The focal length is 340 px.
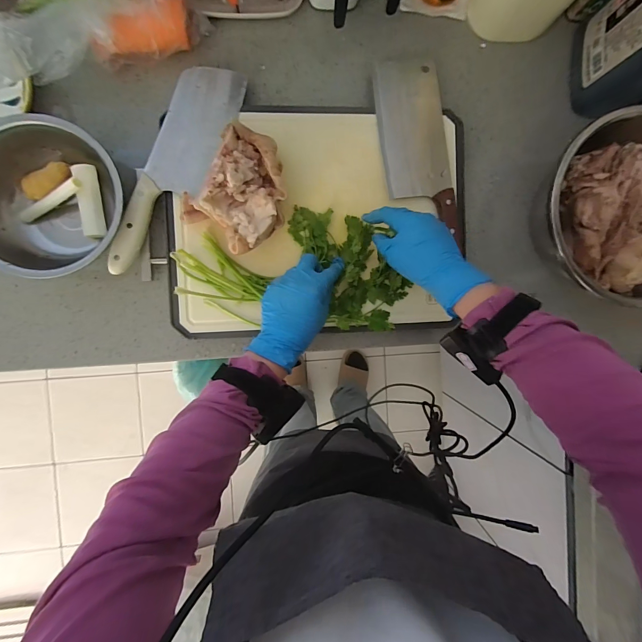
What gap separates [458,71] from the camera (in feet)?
1.54

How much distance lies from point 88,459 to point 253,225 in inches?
59.25

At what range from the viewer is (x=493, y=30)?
0.45 meters

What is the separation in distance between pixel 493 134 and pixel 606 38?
0.17m

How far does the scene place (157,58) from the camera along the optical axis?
410 mm

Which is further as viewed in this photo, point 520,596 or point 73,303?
point 73,303

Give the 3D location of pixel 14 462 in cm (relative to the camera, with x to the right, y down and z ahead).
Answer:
(-119.1, 54.5, 138.0)

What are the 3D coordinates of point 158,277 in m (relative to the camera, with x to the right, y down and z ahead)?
(-0.227, -0.062, 0.481)

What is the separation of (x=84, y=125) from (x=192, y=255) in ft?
0.81

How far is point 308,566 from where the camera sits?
0.23 metres

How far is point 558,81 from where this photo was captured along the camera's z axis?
0.49 metres

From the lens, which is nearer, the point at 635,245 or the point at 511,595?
the point at 511,595

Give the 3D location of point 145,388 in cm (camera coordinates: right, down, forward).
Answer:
(-66.1, 25.1, 131.3)

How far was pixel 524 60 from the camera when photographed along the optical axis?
484mm

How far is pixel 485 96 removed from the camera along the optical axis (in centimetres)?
48.3

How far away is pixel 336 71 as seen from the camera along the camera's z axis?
0.47 meters

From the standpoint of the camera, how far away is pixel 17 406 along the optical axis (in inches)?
52.17

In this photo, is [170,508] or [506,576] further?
[170,508]

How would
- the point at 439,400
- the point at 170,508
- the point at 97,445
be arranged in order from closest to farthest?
the point at 170,508 < the point at 439,400 < the point at 97,445

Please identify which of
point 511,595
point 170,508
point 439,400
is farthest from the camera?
point 439,400

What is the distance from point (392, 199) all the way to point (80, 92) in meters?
0.44

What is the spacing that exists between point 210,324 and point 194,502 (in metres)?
0.23

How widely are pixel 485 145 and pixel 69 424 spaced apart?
167.2 centimetres
